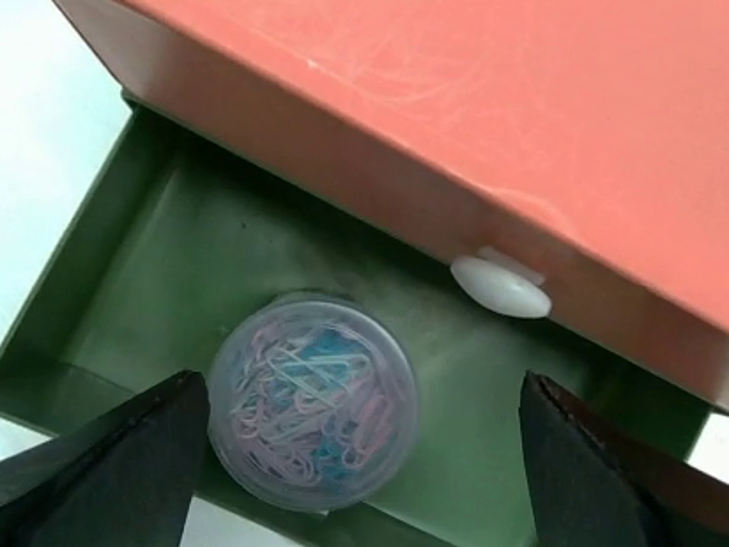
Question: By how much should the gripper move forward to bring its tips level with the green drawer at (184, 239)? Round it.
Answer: ~0.09 meters.

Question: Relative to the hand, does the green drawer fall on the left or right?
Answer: Left.

